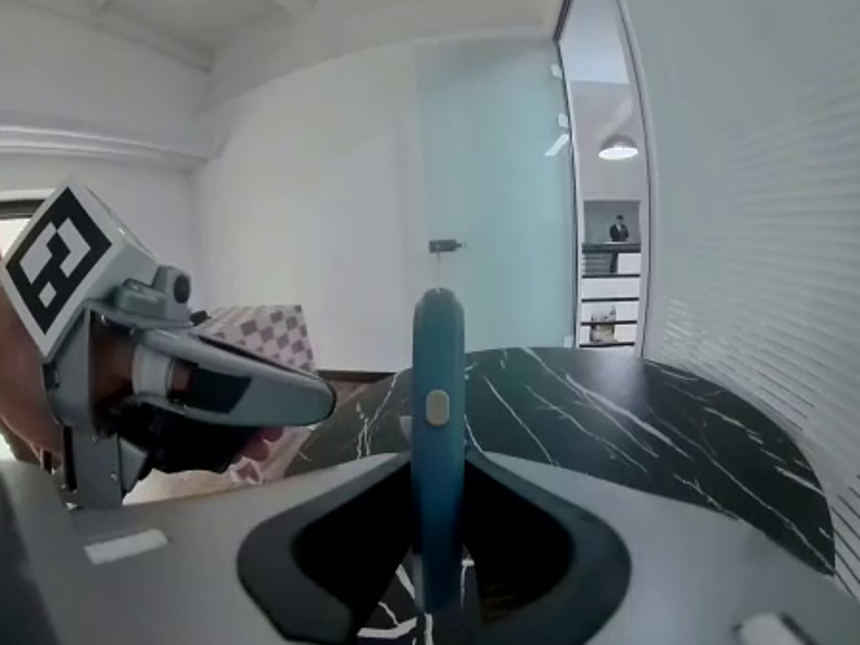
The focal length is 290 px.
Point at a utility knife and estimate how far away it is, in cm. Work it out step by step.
Pixel: (438, 386)
Opposite edges: (411, 450), (465, 450)
Size in pixels = 465 − 411 = 54 px
True size ≈ 1.6 cm
Distance = focal length × true size ÷ size in pixels = 290 × 1.6 ÷ 54 = 8.6 cm
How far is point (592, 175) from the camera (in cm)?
350.2
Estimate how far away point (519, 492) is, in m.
0.067
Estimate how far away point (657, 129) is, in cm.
65.5
